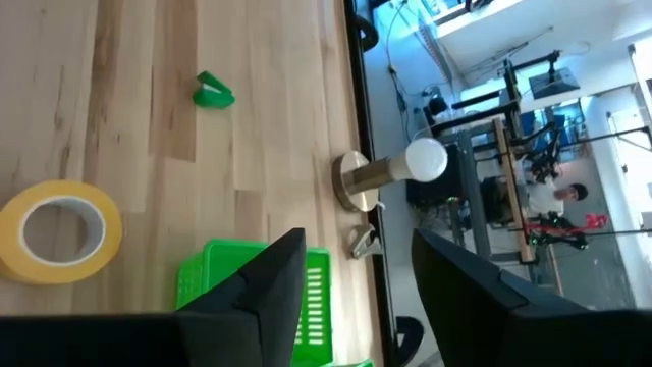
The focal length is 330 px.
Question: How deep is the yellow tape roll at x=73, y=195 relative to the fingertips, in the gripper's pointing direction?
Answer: 3.6 in

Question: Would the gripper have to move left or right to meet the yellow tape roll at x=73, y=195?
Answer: left

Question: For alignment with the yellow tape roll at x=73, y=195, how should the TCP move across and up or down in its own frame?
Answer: 6.8 in to the left and 0.9 in down

